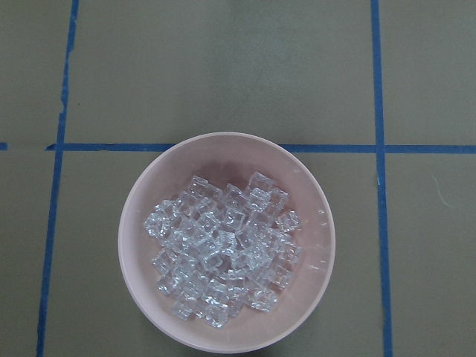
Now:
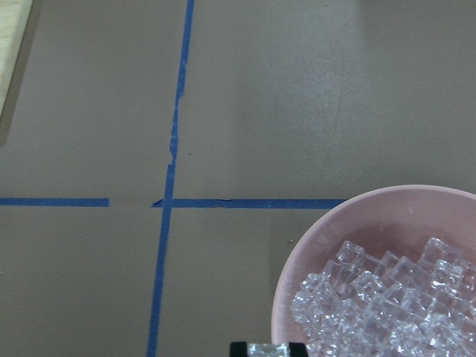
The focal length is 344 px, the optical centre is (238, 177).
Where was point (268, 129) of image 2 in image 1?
[147, 84]
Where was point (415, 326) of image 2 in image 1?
[232, 235]
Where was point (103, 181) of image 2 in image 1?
[1, 127]
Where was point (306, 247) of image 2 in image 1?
[149, 178]
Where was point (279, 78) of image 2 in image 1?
[158, 38]
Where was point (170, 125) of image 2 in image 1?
[61, 77]
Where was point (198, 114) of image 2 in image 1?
[86, 68]
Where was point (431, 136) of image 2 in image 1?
[274, 93]
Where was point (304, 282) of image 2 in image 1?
[157, 206]
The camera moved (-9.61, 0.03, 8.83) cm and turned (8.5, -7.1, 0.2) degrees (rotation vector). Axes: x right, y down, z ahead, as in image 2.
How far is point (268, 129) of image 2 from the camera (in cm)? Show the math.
In image 1: (147, 84)
Lens distortion: small
Corrected for the turn = (147, 84) rotated by (-8.5, 7.1, -0.2) degrees = (193, 139)
Parallax in x = 193 - 268 = -75 px
Pixels from centre = 193 - 238 = -45 px
Depth = (focal length * move right - pixels from centre * move ahead) / parallax = (344 * (-9.61) - (-45) * 8.83) / (-75) = (-3305.84 - (-397.35)) / (-75) = -2908.49 / (-75) = 38.8 cm
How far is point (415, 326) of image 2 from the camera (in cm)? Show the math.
In image 1: (232, 235)
Lens distortion: small
Corrected for the turn = (232, 235) rotated by (-8.5, 7.1, -0.2) degrees = (276, 290)
Parallax in x = 276 - 415 = -139 px
Pixels from centre = 276 - 238 = 38 px
Depth = (focal length * move right - pixels from centre * move ahead) / parallax = (344 * (-9.61) - 38 * 8.83) / (-139) = (-3305.84 - 335.54) / (-139) = -3641.38 / (-139) = 26.2 cm
